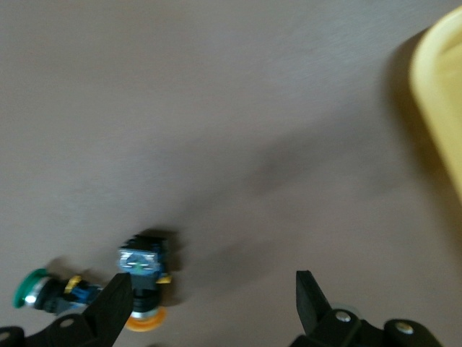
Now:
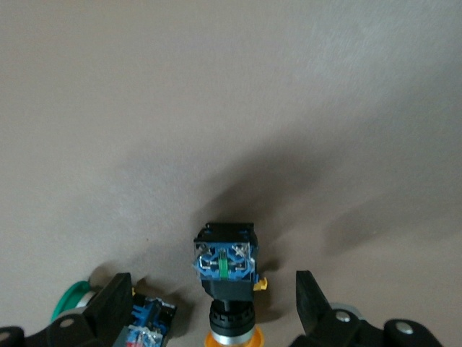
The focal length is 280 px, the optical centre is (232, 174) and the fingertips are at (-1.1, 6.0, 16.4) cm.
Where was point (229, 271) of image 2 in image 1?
[142, 269]
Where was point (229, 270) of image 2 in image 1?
[142, 269]
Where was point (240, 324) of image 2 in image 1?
[148, 304]
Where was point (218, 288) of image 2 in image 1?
[135, 280]
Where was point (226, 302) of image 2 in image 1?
[140, 290]
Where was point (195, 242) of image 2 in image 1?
[121, 249]
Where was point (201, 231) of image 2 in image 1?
[128, 241]
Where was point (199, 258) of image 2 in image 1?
[123, 259]
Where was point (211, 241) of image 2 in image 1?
[132, 249]
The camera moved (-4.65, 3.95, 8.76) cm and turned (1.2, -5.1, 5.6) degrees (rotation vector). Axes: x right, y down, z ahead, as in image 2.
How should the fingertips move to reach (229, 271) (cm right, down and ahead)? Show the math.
Match in image 1: (142, 269)
Lens distortion: small
Corrected for the turn = (142, 269) rotated by (-1.2, 5.1, -5.6) degrees = (178, 280)
Shift in x = 178 − 229 = -51 px
Pixels from centre = 178 − 232 = -54 px
Depth = (focal length × move right − pixels from centre × move ahead) ÷ shift = (280 × (-4.65) − (-54) × 8.76) ÷ (-51) = (-1302 − (-473.04)) ÷ (-51) = -828.96 ÷ (-51) = 16.3 cm
Right of the camera = (x − centre x) × depth ÷ focal length = (229 − 232) × 16.3 ÷ 280 = -0.2 cm
Down from the camera = (y − centre y) × depth ÷ focal length = (271 − 174) × 16.3 ÷ 280 = 5.6 cm
Offset = (right, down, depth) − fingertips = (-0.2, 5.6, 16.3) − (-1.1, 6.0, 16.4) = (0.9, -0.4, -0.1) cm
Would the fingertips close on that exact spot? yes
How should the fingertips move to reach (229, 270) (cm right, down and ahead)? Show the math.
Match in image 1: (142, 269)
Lens distortion: small
Corrected for the turn = (142, 269) rotated by (-1.2, 5.1, -5.6) degrees = (178, 280)
Shift in x = 178 − 229 = -51 px
Pixels from centre = 178 − 232 = -54 px
Depth = (focal length × move right − pixels from centre × move ahead) ÷ shift = (280 × (-4.65) − (-54) × 8.76) ÷ (-51) = (-1302 − (-473.04)) ÷ (-51) = -828.96 ÷ (-51) = 16.3 cm
Right of the camera = (x − centre x) × depth ÷ focal length = (229 − 232) × 16.3 ÷ 280 = -0.2 cm
Down from the camera = (y − centre y) × depth ÷ focal length = (270 − 174) × 16.3 ÷ 280 = 5.6 cm
Offset = (right, down, depth) − fingertips = (-0.2, 5.6, 16.3) − (-1.1, 6.0, 16.4) = (0.9, -0.4, -0.1) cm
Would the fingertips close on that exact spot? yes
